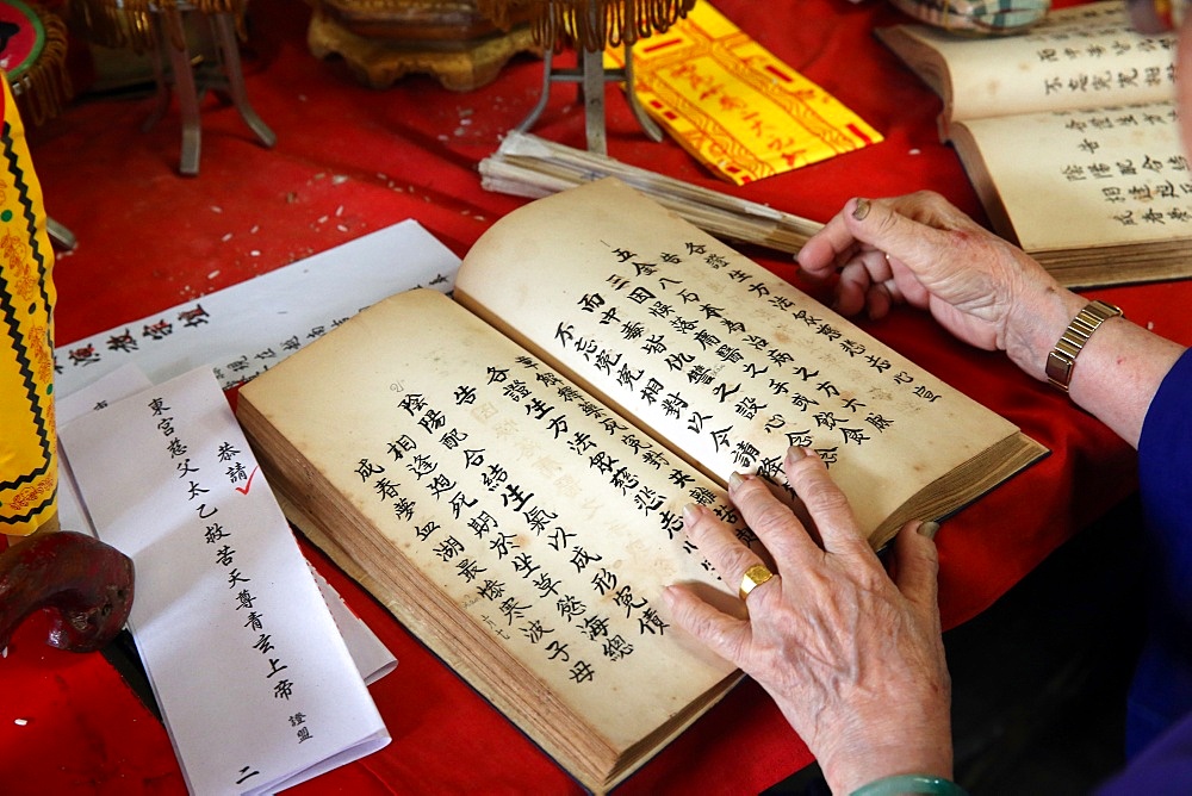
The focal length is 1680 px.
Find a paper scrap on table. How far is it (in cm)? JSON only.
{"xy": [265, 313], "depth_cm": 84.1}
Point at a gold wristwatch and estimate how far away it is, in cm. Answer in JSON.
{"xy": [1076, 341], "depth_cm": 77.0}
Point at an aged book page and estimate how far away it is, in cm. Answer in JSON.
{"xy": [732, 356], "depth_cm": 72.1}
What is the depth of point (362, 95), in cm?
103.3
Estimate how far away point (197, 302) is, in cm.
85.2
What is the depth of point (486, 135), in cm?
99.7
